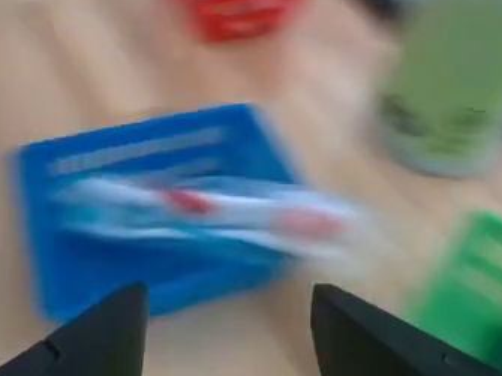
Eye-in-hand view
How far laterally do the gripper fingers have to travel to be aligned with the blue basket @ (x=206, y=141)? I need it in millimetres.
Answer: 3 mm to the left
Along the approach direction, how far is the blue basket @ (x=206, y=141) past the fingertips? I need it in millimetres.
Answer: 228 mm
